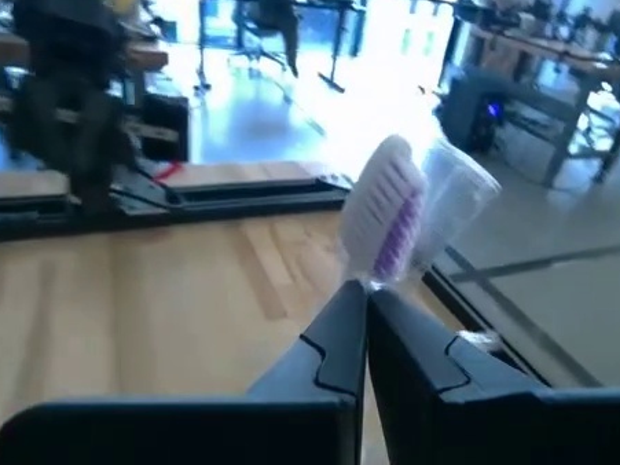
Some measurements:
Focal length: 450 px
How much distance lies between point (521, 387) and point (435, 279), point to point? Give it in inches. 19.3 inches or so.
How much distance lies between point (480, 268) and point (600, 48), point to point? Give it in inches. 90.5 inches or so.
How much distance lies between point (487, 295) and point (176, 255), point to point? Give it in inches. 64.3 inches or so.
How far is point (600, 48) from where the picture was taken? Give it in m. 3.136 metres, roughly.
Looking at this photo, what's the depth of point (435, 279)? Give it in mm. About 531 millimetres from the camera.
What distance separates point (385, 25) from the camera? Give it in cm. It's 417.9 centimetres away.
